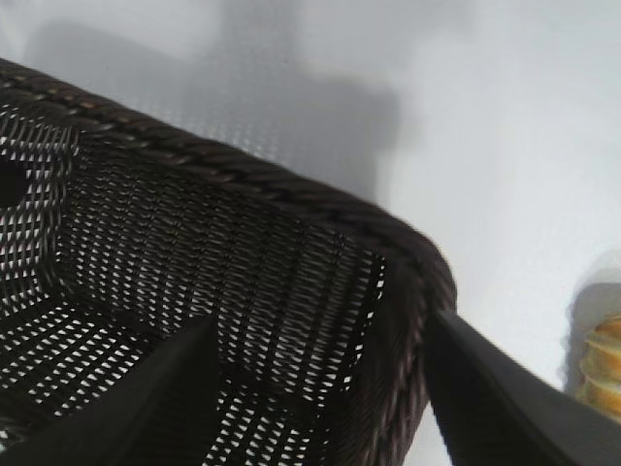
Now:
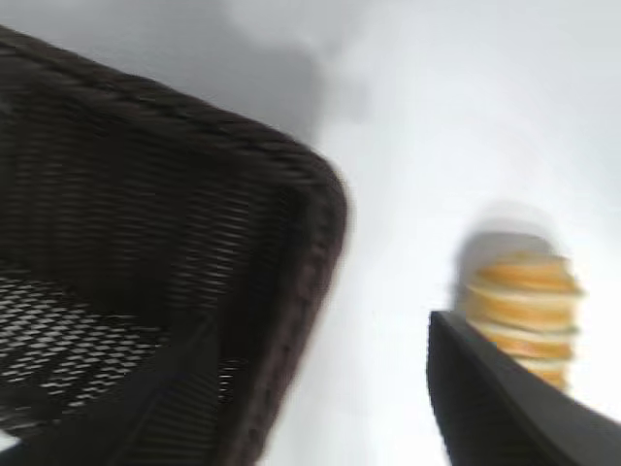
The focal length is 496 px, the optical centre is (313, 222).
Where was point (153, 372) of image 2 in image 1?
on the gripper
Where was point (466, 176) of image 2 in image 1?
out of view
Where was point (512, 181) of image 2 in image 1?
out of view
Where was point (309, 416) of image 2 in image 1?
out of view
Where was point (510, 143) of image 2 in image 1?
out of view
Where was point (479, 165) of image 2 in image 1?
out of view
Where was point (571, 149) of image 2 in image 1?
out of view
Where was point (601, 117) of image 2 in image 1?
out of view
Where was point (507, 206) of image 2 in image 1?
out of view
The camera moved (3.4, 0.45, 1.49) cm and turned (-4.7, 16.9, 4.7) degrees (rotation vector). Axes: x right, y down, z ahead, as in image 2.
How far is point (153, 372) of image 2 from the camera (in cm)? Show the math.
In image 1: it moves with the camera, so can't triangulate
Depth by eye ≈ 8.9 cm
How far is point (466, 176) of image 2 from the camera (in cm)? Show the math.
In image 1: out of view, so can't triangulate
Depth by eye ≈ 31.8 cm
